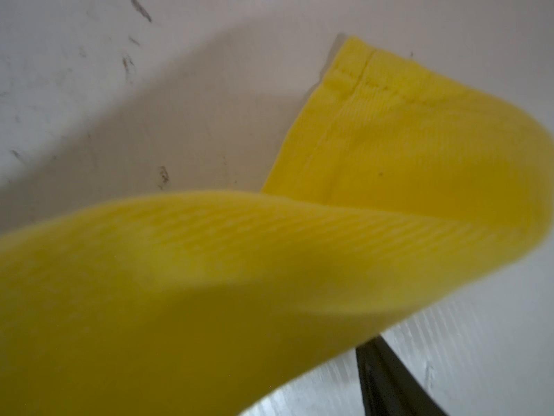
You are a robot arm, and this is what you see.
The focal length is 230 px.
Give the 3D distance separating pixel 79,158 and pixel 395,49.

14.5 centimeters

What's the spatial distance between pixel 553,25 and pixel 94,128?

21.1 centimeters

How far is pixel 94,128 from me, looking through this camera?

10.2 centimeters

